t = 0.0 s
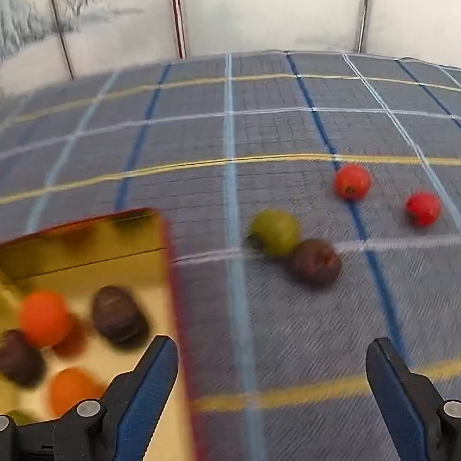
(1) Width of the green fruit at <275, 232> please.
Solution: That'd be about 3.7 cm.
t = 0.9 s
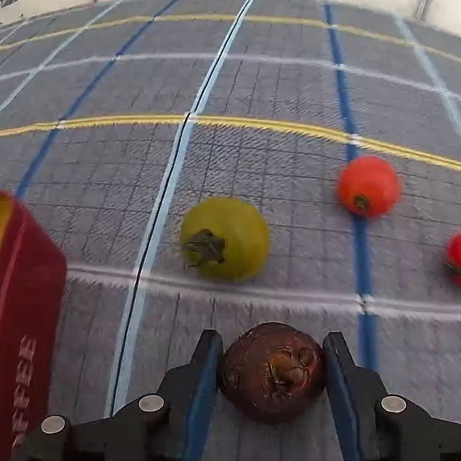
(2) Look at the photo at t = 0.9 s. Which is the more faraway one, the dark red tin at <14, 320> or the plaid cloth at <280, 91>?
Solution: The plaid cloth is the farther one.
